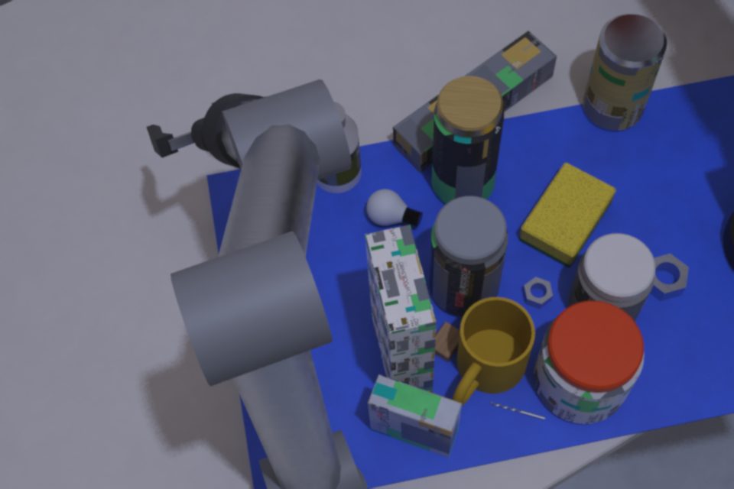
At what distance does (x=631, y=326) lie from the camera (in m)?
0.924

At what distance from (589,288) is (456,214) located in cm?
14.1

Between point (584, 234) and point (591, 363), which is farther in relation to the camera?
point (584, 234)

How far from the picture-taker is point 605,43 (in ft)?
3.390

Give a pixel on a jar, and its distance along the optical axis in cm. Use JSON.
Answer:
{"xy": [466, 138], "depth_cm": 97.5}

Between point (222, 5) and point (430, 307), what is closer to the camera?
point (430, 307)

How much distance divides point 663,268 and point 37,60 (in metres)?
0.730

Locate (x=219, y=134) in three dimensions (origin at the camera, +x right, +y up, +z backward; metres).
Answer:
(-0.113, 0.084, -0.801)

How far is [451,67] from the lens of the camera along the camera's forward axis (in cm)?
117.9

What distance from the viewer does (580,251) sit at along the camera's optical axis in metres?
1.069

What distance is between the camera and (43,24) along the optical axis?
1.229m

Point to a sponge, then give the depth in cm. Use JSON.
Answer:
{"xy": [566, 215], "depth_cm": 105.6}

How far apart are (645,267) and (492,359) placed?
17.3 centimetres

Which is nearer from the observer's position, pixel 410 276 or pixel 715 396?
pixel 410 276

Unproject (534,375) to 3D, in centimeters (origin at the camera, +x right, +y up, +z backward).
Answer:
(15.9, -12.5, -99.9)

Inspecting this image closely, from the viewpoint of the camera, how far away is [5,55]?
1211 millimetres

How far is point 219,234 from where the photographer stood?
3.589 ft

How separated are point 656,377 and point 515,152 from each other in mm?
281

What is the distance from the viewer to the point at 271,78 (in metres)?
1.182
